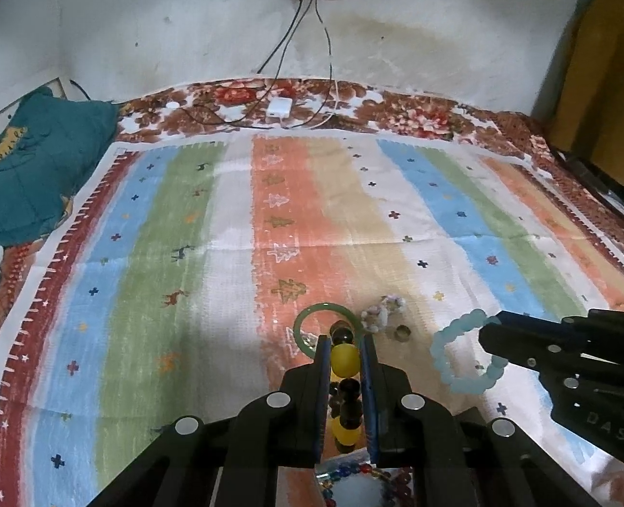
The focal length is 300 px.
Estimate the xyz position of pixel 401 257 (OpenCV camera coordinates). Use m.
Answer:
(0.127, 0.005, 0.411)

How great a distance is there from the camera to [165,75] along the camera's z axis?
82.3 centimetres

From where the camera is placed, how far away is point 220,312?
1.047 ft

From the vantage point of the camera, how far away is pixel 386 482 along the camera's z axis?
0.628ft

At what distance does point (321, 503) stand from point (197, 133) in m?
0.800

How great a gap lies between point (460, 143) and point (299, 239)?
734 millimetres

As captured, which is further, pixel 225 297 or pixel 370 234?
pixel 370 234

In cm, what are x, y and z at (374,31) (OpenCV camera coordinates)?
(19.1, -79.4, 81.5)

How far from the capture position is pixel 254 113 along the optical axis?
794 millimetres

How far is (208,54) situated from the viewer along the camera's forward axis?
810 millimetres

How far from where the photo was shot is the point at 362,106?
86.9 cm

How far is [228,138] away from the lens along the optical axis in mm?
670

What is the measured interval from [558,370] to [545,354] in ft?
0.043

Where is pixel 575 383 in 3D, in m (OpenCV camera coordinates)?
(0.101, 0.049, 0.072)

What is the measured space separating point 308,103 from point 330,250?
0.656 m

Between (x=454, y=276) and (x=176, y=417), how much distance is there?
389 millimetres

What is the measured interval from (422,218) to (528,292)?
22.4 cm

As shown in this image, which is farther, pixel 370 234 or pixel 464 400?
pixel 370 234

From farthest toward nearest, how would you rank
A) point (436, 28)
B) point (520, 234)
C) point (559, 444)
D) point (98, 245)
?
point (436, 28), point (520, 234), point (98, 245), point (559, 444)

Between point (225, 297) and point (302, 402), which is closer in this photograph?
point (302, 402)

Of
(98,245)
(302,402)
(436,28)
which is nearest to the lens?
(302,402)

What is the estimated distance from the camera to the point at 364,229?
1.485ft

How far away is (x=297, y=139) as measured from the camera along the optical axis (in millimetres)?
688
